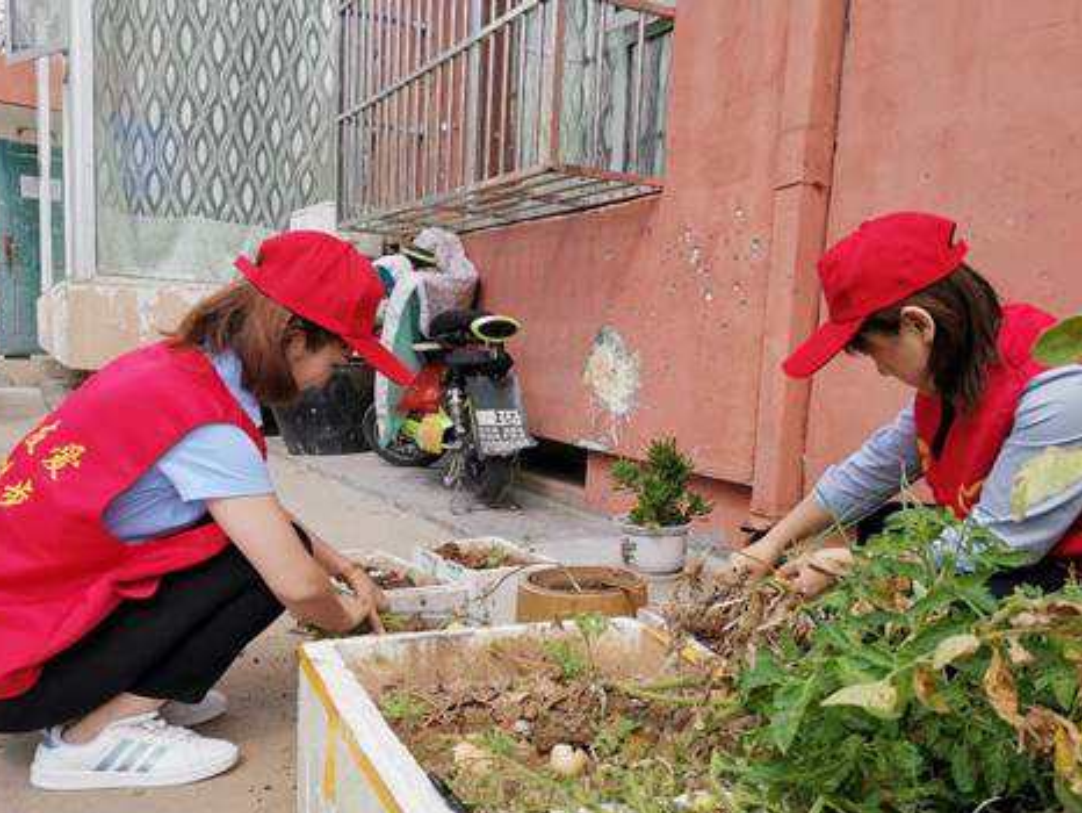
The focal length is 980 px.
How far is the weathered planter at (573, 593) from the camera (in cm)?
239.5
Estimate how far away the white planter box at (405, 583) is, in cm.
268.0
